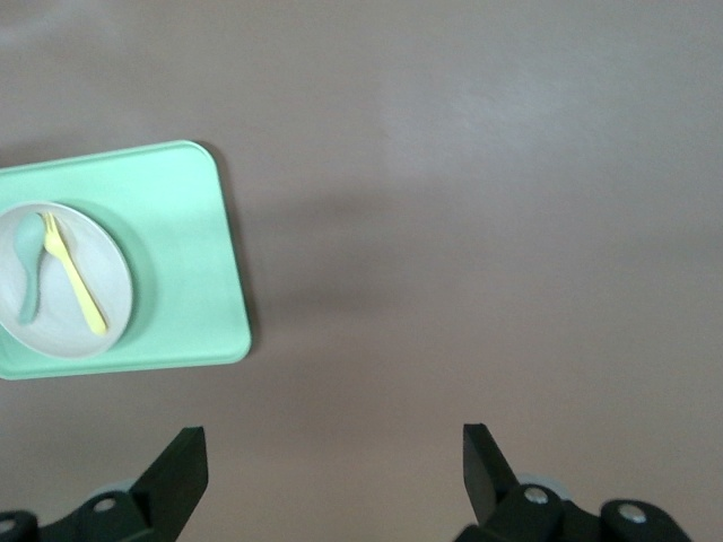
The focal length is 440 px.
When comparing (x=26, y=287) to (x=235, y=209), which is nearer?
(x=235, y=209)

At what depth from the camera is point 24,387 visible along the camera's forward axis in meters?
0.60

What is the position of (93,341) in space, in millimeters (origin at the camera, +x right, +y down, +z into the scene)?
(-348, 88, 557)

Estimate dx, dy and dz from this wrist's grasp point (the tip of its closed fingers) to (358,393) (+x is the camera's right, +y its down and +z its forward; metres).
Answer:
(0.004, 0.090, 0.378)

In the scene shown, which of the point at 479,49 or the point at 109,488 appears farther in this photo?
the point at 109,488

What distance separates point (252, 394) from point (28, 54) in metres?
0.47

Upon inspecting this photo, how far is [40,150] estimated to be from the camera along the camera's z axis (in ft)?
1.67

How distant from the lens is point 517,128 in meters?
0.44

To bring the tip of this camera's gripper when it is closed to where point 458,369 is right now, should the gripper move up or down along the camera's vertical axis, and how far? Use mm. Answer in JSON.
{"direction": "down", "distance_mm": 55}

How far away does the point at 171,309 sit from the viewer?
53.8 centimetres

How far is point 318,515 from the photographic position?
0.60 m

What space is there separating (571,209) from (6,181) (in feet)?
2.14

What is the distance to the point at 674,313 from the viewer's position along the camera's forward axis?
0.47 meters

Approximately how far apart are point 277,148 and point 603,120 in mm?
337

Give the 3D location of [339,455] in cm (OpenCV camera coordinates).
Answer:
(-3.2, 23.8, 56.8)

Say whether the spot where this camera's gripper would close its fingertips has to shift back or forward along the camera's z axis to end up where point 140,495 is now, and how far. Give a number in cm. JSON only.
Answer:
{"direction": "back", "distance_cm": 5.1}

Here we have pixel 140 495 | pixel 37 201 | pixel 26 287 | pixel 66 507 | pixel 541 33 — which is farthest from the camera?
pixel 66 507

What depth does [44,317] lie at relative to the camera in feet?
1.81

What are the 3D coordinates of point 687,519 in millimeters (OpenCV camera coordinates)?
(396, 303, 532)

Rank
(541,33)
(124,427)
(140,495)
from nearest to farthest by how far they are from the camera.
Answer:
(140,495)
(541,33)
(124,427)

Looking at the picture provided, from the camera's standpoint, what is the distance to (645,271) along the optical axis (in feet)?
1.52

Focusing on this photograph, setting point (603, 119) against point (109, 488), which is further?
point (109, 488)

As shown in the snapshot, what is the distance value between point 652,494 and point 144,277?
0.68 m

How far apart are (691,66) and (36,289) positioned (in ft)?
2.49

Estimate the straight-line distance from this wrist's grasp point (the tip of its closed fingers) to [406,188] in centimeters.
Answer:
34.8

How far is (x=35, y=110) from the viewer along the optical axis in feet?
1.63

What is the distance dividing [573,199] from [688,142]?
0.386ft
